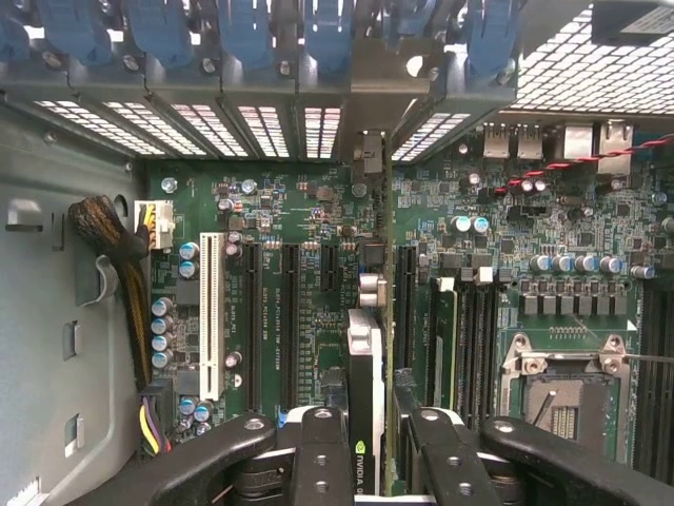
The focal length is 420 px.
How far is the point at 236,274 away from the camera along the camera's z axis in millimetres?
221

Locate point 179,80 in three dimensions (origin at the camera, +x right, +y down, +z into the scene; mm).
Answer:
(-42, -47, 110)

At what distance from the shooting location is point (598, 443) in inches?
9.30

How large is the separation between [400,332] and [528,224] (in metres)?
0.093

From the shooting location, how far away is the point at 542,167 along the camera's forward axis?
22.1cm

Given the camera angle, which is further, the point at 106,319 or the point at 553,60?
the point at 106,319

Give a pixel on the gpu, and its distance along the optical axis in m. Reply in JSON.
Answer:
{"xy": [363, 390], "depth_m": 0.136}

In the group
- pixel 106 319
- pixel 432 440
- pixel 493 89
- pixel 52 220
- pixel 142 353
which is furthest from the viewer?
pixel 142 353

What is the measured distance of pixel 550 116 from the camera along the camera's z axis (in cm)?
19.4

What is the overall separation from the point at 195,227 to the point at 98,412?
0.098 meters

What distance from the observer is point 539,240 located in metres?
0.229

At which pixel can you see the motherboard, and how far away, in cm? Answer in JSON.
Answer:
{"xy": [305, 221], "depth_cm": 22.3}

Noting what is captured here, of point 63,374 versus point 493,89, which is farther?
point 63,374

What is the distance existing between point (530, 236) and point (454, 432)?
16.1 cm

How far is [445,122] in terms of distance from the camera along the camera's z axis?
13.9 cm

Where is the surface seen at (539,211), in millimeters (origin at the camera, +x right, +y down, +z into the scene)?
(110, -25, 223)

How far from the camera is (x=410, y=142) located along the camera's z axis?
0.563 ft

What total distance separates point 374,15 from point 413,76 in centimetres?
1.9

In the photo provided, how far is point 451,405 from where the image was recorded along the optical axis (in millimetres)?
220
